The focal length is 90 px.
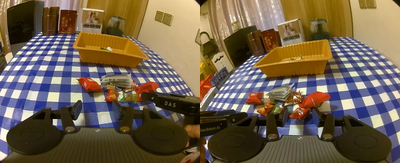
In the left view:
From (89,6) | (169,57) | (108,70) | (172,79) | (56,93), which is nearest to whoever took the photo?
(56,93)

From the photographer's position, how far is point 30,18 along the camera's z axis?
49.3 centimetres

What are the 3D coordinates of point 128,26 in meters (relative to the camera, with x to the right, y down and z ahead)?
(0.271, -0.456, 0.684)

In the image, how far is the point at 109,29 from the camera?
0.59 meters

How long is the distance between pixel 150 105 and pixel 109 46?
347 millimetres

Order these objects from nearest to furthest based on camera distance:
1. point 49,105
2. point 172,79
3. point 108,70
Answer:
1. point 49,105
2. point 108,70
3. point 172,79

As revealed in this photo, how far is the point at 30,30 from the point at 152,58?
0.96 metres

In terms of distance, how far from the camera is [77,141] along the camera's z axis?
48mm

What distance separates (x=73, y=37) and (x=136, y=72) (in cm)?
40.5

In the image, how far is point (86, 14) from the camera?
449 millimetres

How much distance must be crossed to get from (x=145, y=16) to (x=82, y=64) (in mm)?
759

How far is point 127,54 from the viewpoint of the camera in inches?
11.32

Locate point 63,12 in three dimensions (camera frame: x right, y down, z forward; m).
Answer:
(-0.204, -0.404, 0.436)

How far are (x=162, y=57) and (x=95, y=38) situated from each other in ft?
1.60

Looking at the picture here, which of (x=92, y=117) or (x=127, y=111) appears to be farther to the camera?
(x=92, y=117)

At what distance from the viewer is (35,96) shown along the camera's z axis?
18.4 cm

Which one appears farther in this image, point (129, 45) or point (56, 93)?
point (129, 45)

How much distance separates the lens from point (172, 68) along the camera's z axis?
0.45 m

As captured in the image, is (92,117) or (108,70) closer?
(92,117)

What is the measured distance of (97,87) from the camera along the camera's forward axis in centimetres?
21.4

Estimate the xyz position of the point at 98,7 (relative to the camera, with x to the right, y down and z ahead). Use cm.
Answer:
(0.7, -51.9, 53.4)

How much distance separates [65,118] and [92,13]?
1.849 feet

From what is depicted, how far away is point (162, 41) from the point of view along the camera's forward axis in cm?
50.6
